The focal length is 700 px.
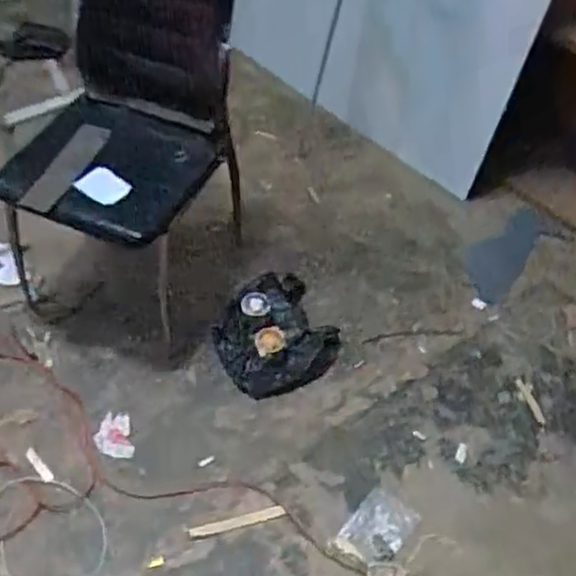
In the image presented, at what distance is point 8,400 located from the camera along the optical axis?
1.679 m

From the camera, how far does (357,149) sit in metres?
2.290

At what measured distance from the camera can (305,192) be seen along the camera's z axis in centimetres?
214.7

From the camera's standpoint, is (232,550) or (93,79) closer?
(232,550)

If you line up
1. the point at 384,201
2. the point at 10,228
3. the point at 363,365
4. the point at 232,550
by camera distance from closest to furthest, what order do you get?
1. the point at 232,550
2. the point at 363,365
3. the point at 10,228
4. the point at 384,201

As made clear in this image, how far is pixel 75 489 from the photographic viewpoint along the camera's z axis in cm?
154.7

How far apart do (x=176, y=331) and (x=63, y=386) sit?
1.024 ft

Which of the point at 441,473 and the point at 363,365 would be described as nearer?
the point at 441,473

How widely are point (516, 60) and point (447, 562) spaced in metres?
1.371

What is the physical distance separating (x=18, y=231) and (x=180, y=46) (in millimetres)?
748

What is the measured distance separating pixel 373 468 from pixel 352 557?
0.682 ft

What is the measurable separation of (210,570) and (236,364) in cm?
51.5

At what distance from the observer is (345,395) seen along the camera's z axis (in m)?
1.689

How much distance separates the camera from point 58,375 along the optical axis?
5.659ft

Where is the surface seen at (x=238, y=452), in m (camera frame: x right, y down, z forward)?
(-0.117, 0.386, 1.610)

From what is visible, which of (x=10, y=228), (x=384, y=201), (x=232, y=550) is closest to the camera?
(x=232, y=550)

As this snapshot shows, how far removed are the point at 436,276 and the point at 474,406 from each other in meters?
0.467

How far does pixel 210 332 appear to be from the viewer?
5.817 feet

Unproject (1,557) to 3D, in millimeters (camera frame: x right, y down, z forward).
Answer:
(-619, 581, 1457)

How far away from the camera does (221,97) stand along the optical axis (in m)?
1.555

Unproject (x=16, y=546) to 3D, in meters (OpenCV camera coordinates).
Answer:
(-0.587, 0.559, 1.463)

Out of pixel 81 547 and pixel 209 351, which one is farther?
pixel 209 351

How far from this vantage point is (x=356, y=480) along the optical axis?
1.564m
